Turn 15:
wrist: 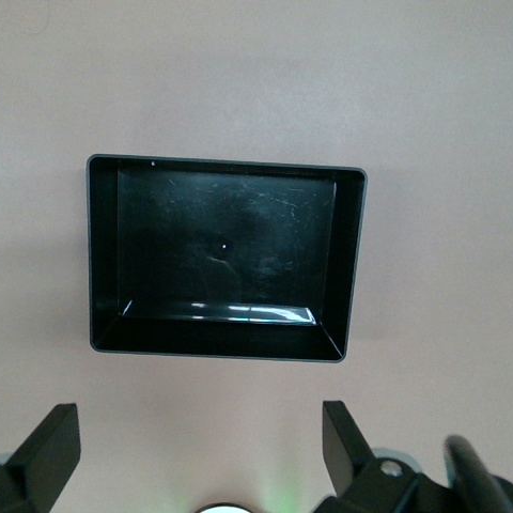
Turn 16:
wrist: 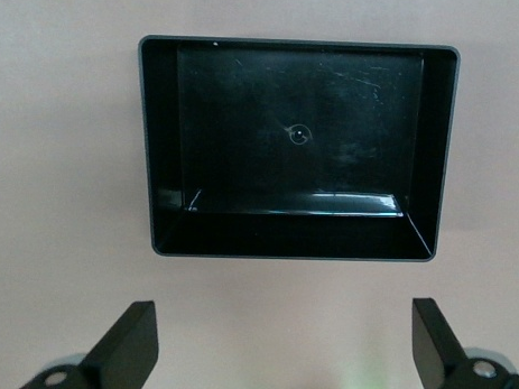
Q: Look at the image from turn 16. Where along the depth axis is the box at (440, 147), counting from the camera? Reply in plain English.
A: Close to 48.0 centimetres.
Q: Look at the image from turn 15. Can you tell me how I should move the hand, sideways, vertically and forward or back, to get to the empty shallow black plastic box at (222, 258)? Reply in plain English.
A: 0.7 centimetres right, 1.0 centimetres up and 43.1 centimetres forward in the gripper frame.
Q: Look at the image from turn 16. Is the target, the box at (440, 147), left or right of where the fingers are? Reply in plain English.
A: right
